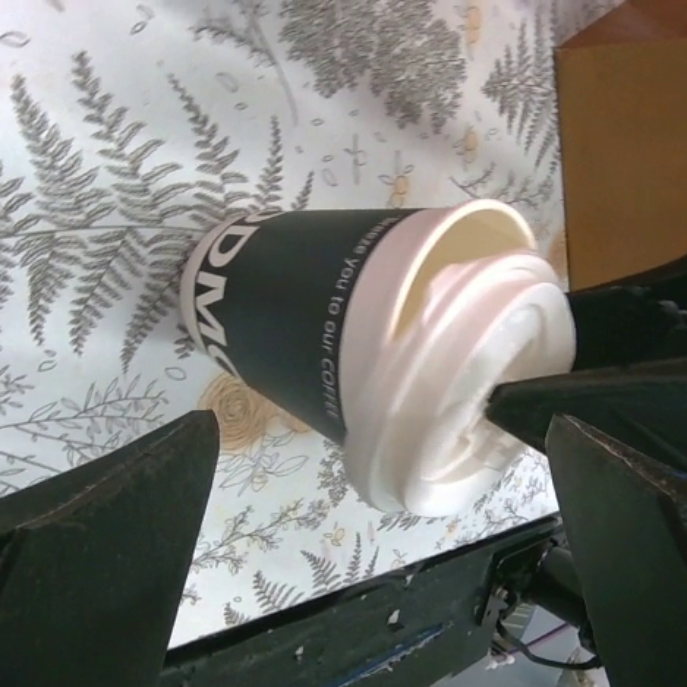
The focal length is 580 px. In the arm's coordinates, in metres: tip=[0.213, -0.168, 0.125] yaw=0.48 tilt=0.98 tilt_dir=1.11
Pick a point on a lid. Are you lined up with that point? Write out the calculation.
Lid: pixel (424, 453)
Where the gripper would land if it went straight down: (383, 426)
Error right in the picture ~ 0.005 m
Error up in the picture ~ -0.006 m
Picture right, in the arm's axes = (cos(yaw), sin(yaw)) = (cos(0.48), sin(0.48)) = (0.887, 0.462)
Picture up, in the arm's axes = (-sin(yaw), cos(yaw)) = (-0.462, 0.887)
Move = error right * picture right + error up * picture up = 0.005 * (0.887, 0.462) + (-0.006) * (-0.462, 0.887) = (0.007, -0.003) m
Goal = tip + move = (0.213, -0.168) + (0.007, -0.003) = (0.220, -0.171) m
Length of the move = sqrt(0.007**2 + (-0.003)**2) = 0.008 m
Lined up (within 0.02 m)? 0.008 < 0.02, so yes
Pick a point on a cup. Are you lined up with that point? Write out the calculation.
Cup: pixel (378, 322)
Where the gripper would land if it went straight down: (383, 426)
Error right in the picture ~ -0.002 m
Error up in the picture ~ 0.028 m
Picture right, in the arm's axes = (cos(yaw), sin(yaw)) = (cos(0.48), sin(0.48)) = (0.887, 0.462)
Picture up, in the arm's axes = (-sin(yaw), cos(yaw)) = (-0.462, 0.887)
Move = error right * picture right + error up * picture up = -0.002 * (0.887, 0.462) + 0.028 * (-0.462, 0.887) = (-0.015, 0.024) m
Goal = tip + move = (0.213, -0.168) + (-0.015, 0.024) = (0.198, -0.144) m
Length of the move = sqrt((-0.015)**2 + 0.024**2) = 0.028 m
Lined up (within 0.02 m)? 0.028 >= 0.02, so no
